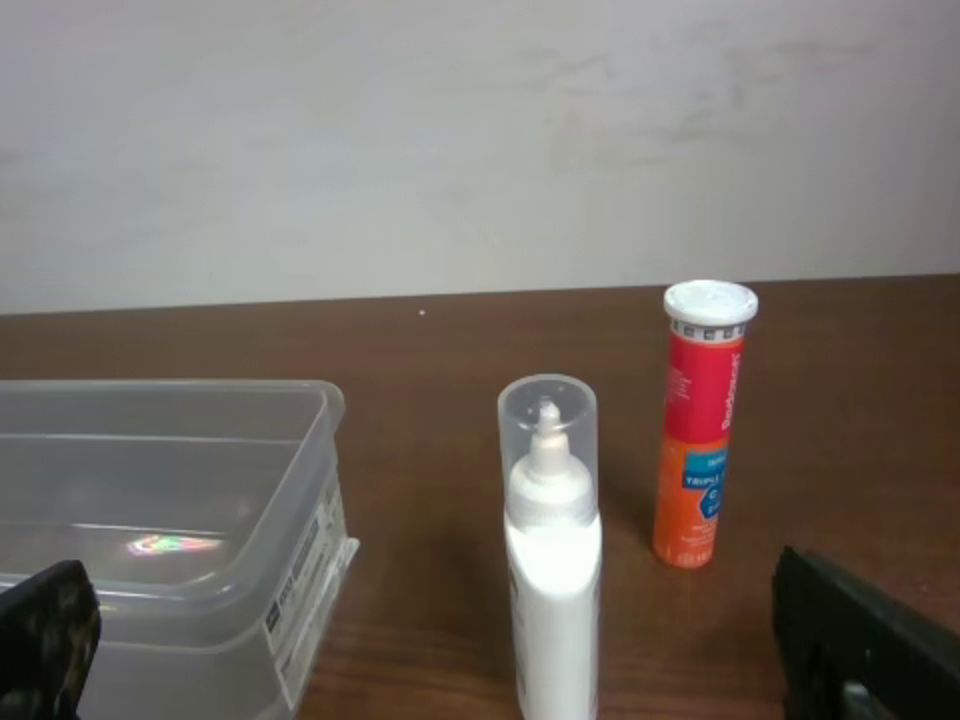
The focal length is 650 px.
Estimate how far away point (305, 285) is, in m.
0.669
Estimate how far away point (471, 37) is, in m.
0.536
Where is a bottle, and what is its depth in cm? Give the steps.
Pixel: (545, 401)
Edge pixels: (509, 550), (601, 545)
Size in pixels = sqrt((601 - 509)^2 + (550 - 545)^2) = 92 px
Physical size: about 2.9 cm
Distance from the camera = focal length * physical size / size in pixels = 650 * 2.9 / 92 = 20.5 cm
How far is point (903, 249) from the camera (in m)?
0.561
